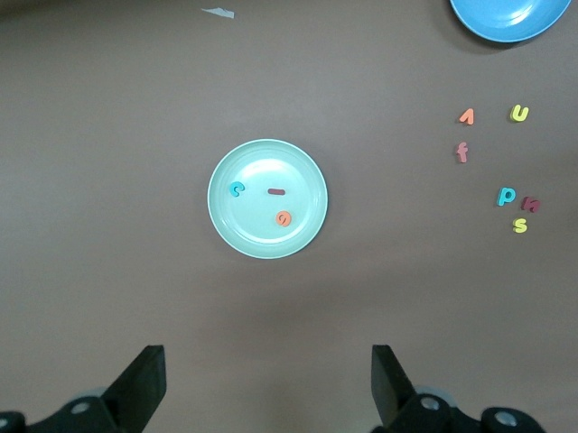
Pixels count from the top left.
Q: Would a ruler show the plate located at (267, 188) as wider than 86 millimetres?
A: Yep.
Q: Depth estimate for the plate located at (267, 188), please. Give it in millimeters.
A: 589
